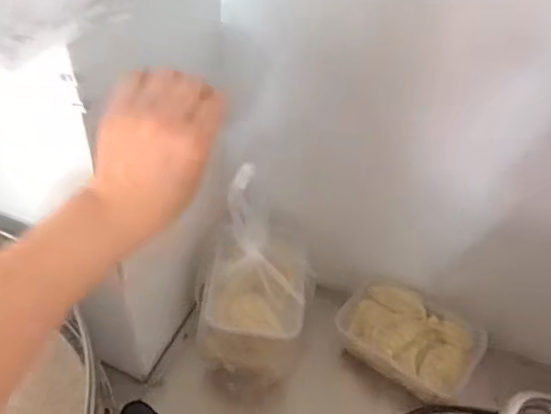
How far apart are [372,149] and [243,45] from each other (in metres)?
0.199

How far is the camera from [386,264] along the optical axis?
2.433ft

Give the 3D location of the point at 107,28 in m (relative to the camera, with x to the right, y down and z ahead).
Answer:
(-0.171, -0.182, 0.569)

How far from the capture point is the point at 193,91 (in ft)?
1.300

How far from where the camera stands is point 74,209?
35.4 centimetres

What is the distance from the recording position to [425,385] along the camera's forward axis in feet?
2.284

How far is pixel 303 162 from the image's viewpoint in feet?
2.306

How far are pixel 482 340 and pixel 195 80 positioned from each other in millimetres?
516

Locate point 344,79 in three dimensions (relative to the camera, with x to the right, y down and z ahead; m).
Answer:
(0.080, -0.149, 0.671)

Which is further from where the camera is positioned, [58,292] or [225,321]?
[225,321]

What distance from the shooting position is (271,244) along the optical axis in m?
0.732

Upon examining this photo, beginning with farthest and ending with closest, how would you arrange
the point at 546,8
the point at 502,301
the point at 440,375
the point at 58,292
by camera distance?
the point at 502,301 → the point at 440,375 → the point at 546,8 → the point at 58,292

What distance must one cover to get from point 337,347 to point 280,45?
0.423 metres

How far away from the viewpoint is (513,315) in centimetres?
77.2

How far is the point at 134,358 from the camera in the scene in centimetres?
72.5

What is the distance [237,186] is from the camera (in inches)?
23.81

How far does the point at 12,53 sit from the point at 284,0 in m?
0.373

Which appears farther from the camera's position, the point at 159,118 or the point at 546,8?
the point at 546,8

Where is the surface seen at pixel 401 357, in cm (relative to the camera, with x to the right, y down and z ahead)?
(15.2, 18.2, 71.2)

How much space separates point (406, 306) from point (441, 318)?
4.6cm

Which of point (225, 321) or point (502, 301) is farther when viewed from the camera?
point (502, 301)

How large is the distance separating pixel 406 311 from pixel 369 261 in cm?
8.3

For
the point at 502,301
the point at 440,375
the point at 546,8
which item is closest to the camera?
the point at 546,8
